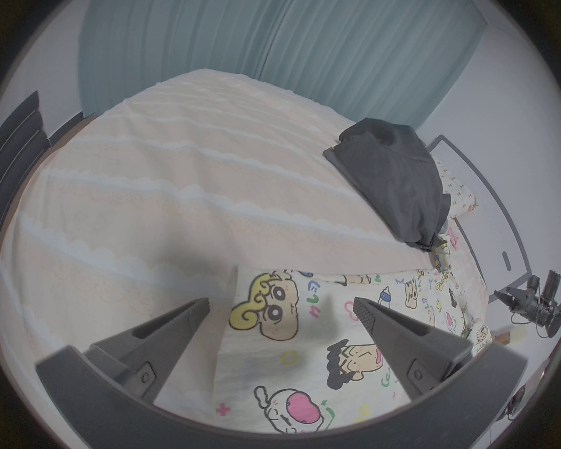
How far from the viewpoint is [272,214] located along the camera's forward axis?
150 millimetres

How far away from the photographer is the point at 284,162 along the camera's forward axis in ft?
0.701

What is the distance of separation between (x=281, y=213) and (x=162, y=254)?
111 mm

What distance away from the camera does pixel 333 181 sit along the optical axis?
0.768 feet

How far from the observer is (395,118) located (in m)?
1.142

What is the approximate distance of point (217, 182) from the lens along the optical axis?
0.146 meters

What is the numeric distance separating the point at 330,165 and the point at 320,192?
0.319 feet

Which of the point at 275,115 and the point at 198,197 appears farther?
the point at 275,115

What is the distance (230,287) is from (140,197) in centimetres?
11.2

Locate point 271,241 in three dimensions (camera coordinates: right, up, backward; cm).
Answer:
(-0.8, -1.5, -13.2)

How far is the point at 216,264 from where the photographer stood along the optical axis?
103 millimetres

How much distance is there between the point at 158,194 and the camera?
114 mm

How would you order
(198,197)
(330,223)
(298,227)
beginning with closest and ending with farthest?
(198,197)
(298,227)
(330,223)

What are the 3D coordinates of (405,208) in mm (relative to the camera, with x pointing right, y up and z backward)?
(202, 26, -206)

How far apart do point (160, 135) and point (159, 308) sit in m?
0.212

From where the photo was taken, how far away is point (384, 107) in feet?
3.427

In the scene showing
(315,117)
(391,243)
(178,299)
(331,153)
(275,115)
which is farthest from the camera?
(315,117)

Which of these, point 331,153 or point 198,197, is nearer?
point 198,197

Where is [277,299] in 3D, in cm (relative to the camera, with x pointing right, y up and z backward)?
(-0.2, -4.4, -8.5)

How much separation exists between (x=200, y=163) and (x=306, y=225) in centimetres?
13.5

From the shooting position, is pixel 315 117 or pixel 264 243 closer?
pixel 264 243

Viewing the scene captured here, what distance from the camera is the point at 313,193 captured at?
19.6 centimetres

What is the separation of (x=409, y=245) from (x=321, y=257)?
215 millimetres
